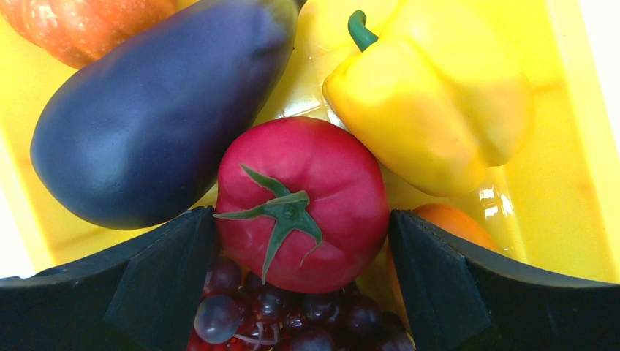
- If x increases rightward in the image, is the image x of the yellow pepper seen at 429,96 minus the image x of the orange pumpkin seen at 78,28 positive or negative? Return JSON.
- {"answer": "positive"}
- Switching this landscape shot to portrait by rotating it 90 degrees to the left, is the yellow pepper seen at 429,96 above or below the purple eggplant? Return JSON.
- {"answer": "above"}
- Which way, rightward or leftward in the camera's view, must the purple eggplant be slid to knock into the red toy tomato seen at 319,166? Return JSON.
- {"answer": "rightward"}
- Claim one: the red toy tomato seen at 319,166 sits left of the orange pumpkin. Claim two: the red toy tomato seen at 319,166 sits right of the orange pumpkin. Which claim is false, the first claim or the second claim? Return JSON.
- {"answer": "the first claim"}
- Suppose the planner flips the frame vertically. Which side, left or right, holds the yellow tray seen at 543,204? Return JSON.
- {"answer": "right"}
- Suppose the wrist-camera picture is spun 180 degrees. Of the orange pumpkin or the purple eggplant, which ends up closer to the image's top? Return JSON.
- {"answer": "the purple eggplant"}
